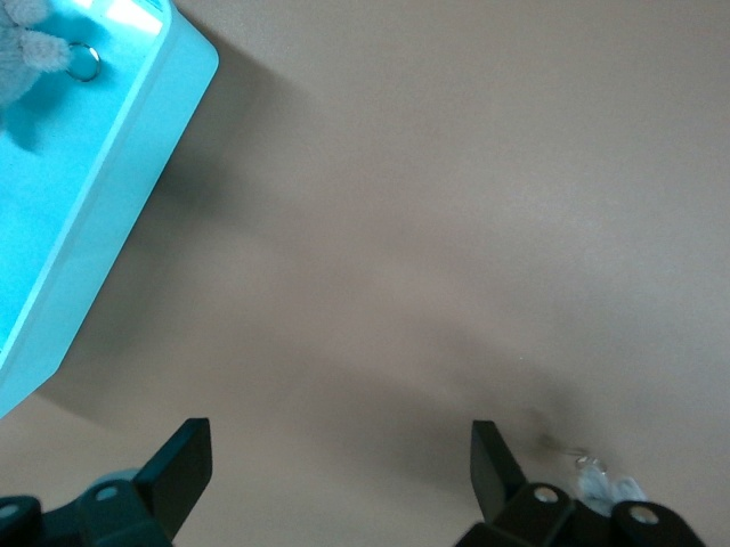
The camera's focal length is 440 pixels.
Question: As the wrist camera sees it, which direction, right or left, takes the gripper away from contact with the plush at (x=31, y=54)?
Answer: Right.

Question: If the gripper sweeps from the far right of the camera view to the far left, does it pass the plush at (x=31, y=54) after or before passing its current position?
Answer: After.

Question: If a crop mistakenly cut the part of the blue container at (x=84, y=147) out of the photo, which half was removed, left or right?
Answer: Left.

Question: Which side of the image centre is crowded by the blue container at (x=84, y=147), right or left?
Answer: Left.

